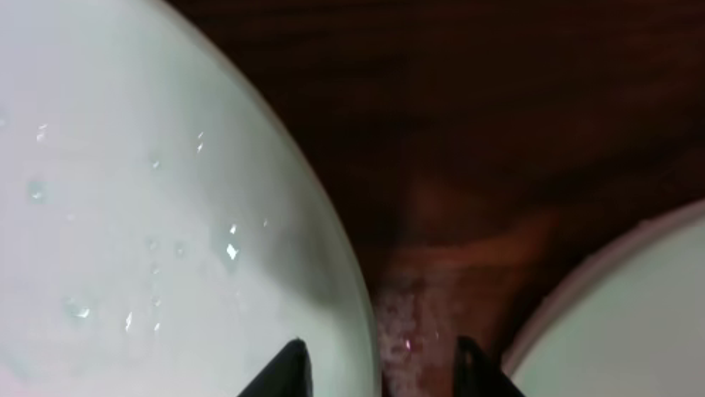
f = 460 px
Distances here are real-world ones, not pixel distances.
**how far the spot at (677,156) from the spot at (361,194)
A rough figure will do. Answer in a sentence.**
My estimate is 10 cm.

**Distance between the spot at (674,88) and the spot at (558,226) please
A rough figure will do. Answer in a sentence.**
They're about 5 cm apart.

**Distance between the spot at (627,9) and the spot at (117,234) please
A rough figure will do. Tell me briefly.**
Best guess: 16 cm.

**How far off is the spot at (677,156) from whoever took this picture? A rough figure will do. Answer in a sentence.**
The depth is 13 cm.

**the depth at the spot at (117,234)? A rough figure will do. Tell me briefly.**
13 cm.

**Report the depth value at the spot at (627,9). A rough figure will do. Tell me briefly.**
Looks like 13 cm.

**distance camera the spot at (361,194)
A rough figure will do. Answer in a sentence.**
That's 14 cm.

